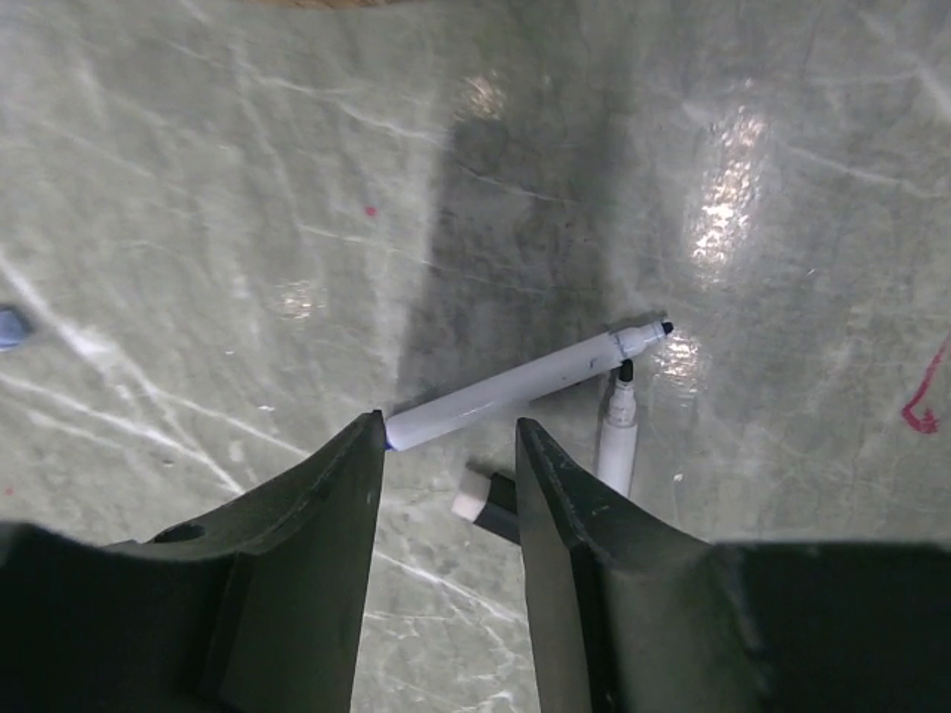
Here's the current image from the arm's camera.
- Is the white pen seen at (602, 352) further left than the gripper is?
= no
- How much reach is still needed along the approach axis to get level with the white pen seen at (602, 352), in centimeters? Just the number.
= 1.2
